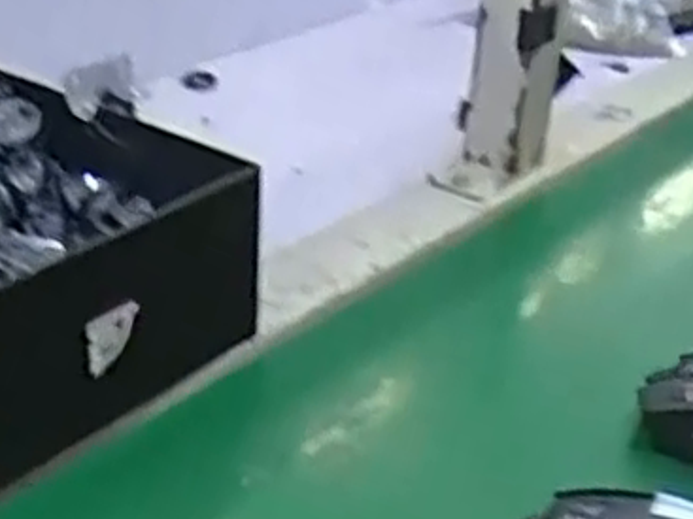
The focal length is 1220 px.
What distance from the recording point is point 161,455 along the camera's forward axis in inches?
19.78

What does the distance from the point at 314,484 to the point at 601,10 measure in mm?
574

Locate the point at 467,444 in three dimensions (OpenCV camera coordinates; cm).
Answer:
(6.0, 9.2, 60.9)

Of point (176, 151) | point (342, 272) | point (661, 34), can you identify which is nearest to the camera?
point (176, 151)

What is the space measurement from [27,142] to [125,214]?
6.6 centimetres

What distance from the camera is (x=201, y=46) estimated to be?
107.8cm

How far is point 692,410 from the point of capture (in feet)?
1.657

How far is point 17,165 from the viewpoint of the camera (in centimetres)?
59.0

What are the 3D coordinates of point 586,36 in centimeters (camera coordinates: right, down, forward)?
(18.8, -17.5, 97.2)

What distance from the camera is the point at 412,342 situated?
2.024 ft

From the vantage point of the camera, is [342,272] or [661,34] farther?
[661,34]

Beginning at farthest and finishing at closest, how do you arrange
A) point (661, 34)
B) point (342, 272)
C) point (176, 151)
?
point (661, 34), point (342, 272), point (176, 151)

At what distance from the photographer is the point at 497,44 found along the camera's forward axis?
712mm

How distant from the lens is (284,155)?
856mm

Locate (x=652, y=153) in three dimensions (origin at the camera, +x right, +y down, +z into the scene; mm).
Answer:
(218, -75, 883)

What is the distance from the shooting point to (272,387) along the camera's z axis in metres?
0.550

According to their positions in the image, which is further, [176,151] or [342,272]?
[342,272]

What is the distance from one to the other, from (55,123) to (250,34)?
481 millimetres

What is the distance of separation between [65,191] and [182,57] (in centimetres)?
51.5

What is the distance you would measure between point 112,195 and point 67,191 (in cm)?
2.6

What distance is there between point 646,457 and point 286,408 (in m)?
0.157

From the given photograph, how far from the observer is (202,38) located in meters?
1.072
